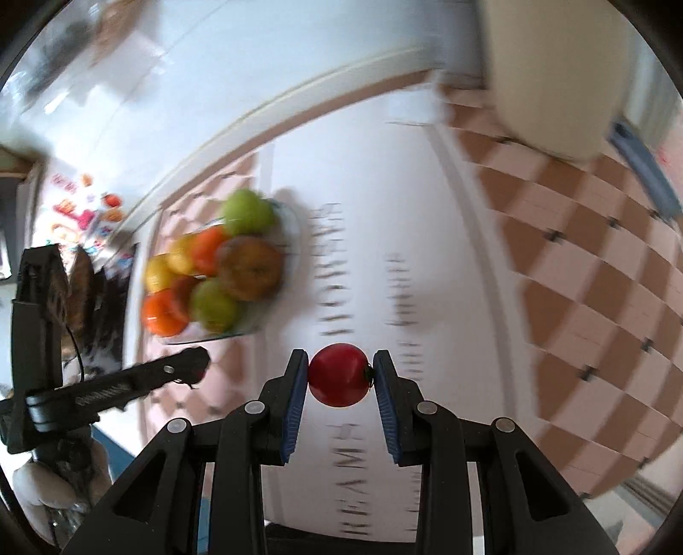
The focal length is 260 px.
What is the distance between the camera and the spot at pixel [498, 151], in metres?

0.213

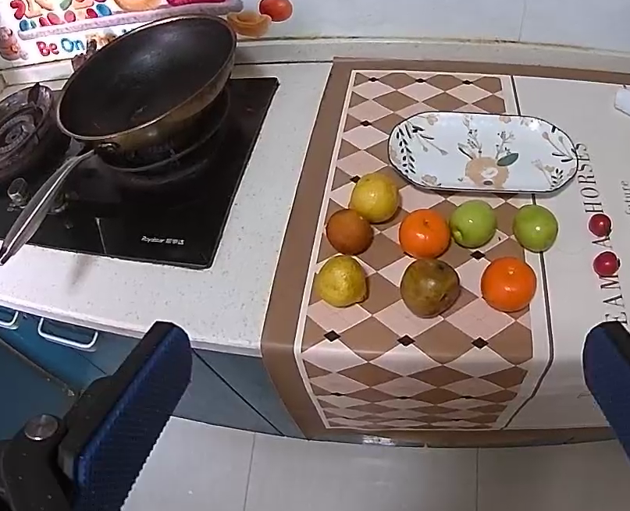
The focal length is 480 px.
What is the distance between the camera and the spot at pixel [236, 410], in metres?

0.944

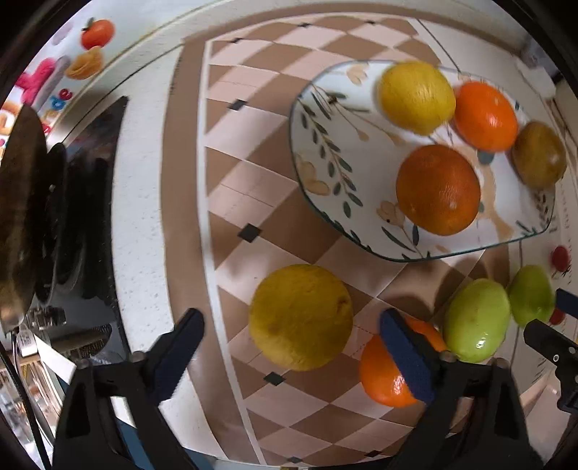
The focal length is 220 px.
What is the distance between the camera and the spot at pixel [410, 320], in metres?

0.128

